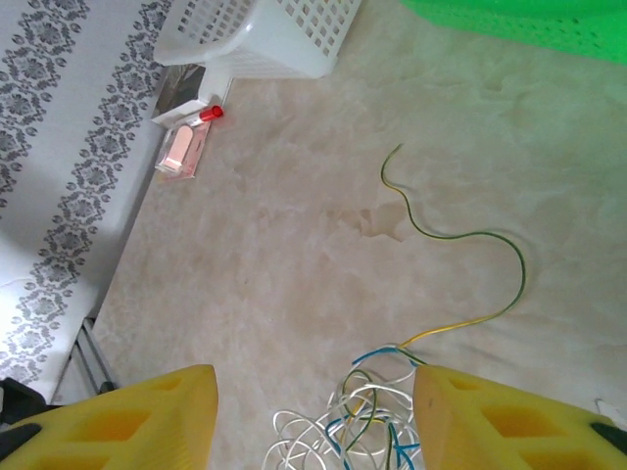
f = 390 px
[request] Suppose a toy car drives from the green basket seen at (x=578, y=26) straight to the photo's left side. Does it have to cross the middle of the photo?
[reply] yes
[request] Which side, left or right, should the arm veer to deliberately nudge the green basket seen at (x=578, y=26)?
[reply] right
